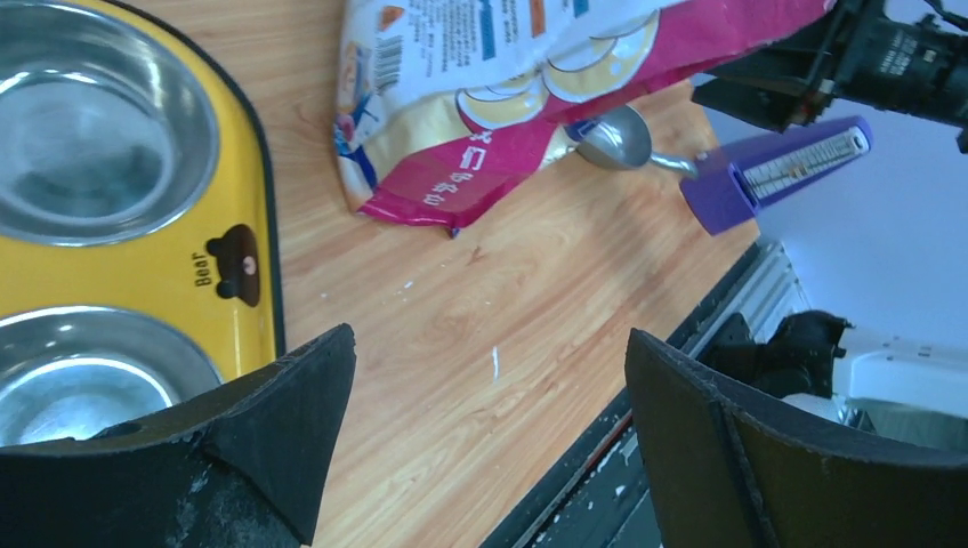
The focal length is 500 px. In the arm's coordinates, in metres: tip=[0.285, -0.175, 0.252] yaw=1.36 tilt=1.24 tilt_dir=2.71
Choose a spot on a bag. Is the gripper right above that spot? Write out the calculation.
Bag: at (478, 80)
Spot straight below the gripper: (302, 384)
Gap right in the picture ≈ 0.039 m
Gap up in the picture ≈ 0.157 m
Picture right, in the arm's axes = (cos(yaw), sin(yaw)) = (cos(1.36), sin(1.36)) = (0.209, 0.978)
Picture up, in the arm's axes = (-sin(yaw), cos(yaw)) = (-0.978, 0.209)
Move = gap right × picture right + gap up × picture up = 0.039 × (0.209, 0.978) + 0.157 × (-0.978, 0.209) = (-0.145, 0.071) m
Goal = tip + move = (0.285, -0.175) + (-0.145, 0.071) = (0.140, -0.104) m
Distance to move = √((-0.145)² + 0.071²) = 0.161 m
Lined up (within 0.02 m)? 0.161 ≥ 0.02, so no
